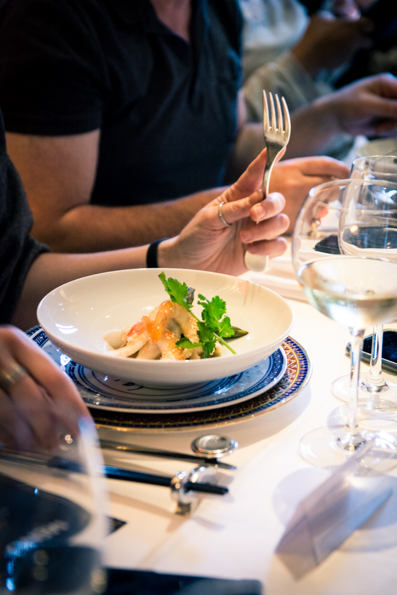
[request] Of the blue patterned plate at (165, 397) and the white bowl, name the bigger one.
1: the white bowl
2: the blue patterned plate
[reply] 1
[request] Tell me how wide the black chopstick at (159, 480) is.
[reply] 7 mm
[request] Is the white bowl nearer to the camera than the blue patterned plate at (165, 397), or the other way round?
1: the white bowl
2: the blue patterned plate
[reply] 2
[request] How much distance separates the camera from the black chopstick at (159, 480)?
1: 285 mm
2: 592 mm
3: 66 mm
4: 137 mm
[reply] 2
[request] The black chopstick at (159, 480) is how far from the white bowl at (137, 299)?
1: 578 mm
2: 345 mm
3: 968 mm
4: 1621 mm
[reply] 2
